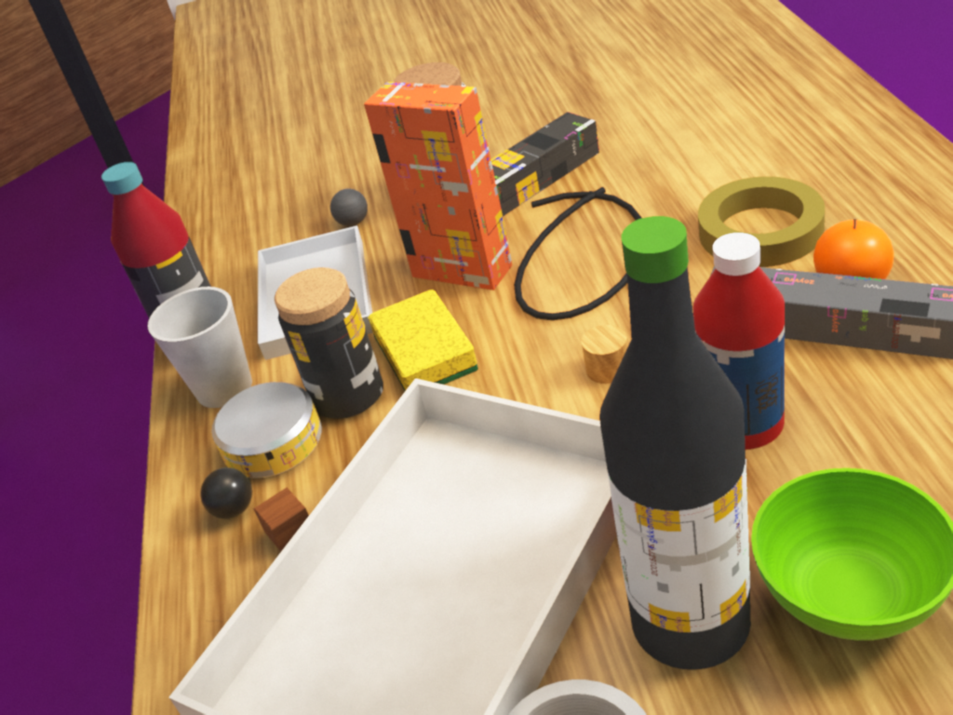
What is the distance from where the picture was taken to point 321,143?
1.28m

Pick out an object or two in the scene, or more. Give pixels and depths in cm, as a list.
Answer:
- cylinder (603, 352): 84.1 cm
- ball (348, 207): 109.1 cm

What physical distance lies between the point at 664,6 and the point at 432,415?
789 mm

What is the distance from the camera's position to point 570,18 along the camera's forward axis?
1.42 m

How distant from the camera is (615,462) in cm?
55.7

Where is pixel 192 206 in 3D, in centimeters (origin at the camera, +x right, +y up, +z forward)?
(-33.0, 17.6, 122.0)

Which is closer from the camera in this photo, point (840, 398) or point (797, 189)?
point (840, 398)

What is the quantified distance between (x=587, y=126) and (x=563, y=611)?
0.60m

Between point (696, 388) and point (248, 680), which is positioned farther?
point (248, 680)

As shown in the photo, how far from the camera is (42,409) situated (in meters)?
2.28

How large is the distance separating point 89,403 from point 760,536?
188.8cm

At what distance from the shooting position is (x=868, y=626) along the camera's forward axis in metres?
0.59

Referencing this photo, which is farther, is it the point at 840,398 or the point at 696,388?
the point at 840,398

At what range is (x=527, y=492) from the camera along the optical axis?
78.2cm

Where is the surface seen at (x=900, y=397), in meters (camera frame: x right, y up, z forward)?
(0.318, -0.030, 0.788)

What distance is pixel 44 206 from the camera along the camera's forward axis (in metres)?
3.00

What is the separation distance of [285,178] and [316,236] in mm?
183

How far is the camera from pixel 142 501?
199.7 cm
